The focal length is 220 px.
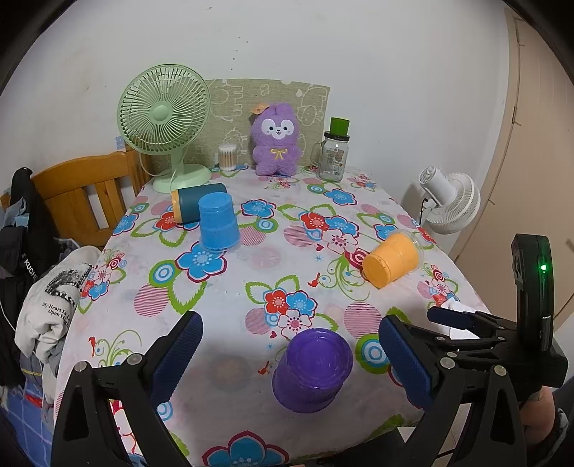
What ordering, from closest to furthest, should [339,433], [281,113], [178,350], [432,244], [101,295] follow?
[178,350], [339,433], [101,295], [432,244], [281,113]

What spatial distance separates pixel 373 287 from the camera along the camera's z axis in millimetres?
320

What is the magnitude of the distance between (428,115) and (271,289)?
0.93 meters

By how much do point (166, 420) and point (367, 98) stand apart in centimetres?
91.4

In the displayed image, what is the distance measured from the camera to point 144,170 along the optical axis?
0.54 metres

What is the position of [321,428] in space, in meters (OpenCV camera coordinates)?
(0.033, 0.177, 0.165)

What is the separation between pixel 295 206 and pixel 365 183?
308mm

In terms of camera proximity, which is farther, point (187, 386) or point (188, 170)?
point (188, 170)

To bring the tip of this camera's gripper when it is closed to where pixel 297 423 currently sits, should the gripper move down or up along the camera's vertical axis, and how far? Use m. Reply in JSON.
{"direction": "down", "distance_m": 0.136}

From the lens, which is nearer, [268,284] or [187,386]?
[187,386]

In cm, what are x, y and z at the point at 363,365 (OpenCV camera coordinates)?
(8.8, 13.4, 22.2)

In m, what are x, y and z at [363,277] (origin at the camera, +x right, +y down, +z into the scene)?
(0.119, 0.043, 0.333)

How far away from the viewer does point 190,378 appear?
0.19 metres

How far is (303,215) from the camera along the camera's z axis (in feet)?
1.50

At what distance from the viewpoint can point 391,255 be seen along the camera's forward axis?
0.964ft

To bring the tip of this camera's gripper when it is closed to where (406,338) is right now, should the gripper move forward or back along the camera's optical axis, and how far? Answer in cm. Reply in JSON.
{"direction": "back", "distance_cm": 4.6}

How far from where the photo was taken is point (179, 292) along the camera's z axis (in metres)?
0.28

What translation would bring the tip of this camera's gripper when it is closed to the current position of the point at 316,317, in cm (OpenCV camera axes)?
(3.7, 5.1, 14.2)

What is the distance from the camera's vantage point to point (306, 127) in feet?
2.08

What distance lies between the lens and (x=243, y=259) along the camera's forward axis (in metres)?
0.34

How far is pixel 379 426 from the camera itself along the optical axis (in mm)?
163

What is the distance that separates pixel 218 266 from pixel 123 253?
0.20 metres

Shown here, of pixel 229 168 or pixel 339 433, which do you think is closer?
pixel 339 433

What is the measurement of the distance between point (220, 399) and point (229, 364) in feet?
0.14

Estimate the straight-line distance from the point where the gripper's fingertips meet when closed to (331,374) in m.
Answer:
0.06

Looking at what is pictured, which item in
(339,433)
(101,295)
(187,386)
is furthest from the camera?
(101,295)

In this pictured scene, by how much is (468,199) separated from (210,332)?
2.963ft
